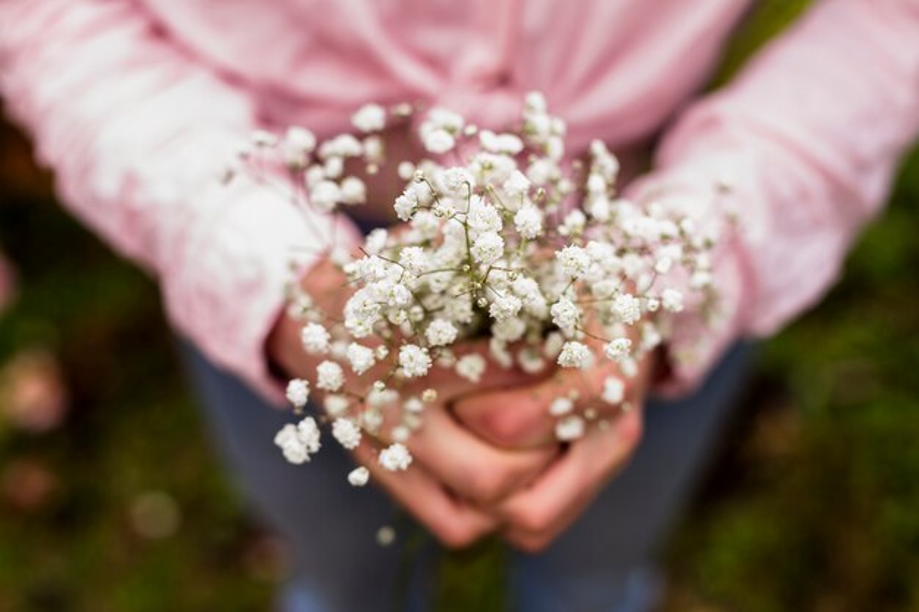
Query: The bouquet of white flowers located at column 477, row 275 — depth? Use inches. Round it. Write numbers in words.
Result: Twenty-six inches.
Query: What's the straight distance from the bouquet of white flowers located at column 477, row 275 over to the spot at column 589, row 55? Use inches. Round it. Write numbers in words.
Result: Nine inches.
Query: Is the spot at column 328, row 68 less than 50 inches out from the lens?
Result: Yes.
